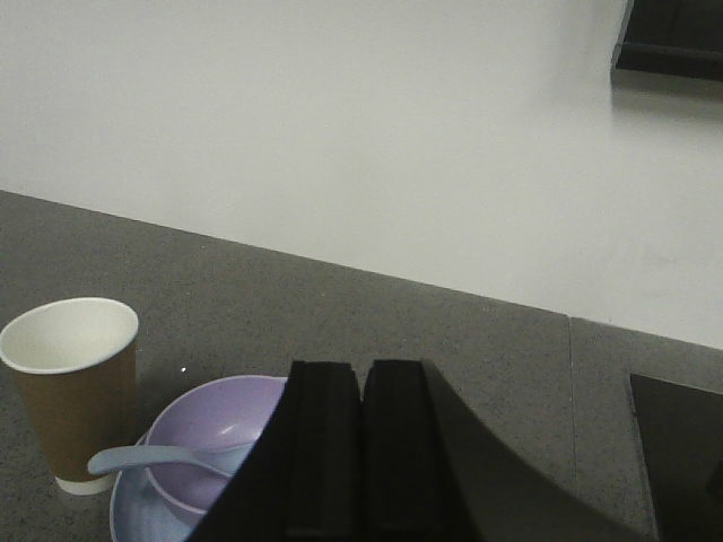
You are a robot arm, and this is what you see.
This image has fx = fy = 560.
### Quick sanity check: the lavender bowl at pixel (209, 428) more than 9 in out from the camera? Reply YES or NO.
YES

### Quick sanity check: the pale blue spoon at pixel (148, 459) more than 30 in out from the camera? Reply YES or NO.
NO

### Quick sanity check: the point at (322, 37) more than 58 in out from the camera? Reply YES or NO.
NO

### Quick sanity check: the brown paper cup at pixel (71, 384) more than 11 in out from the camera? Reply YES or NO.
YES

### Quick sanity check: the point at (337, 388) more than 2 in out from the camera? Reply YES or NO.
YES

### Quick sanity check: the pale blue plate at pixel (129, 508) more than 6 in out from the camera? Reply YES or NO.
YES

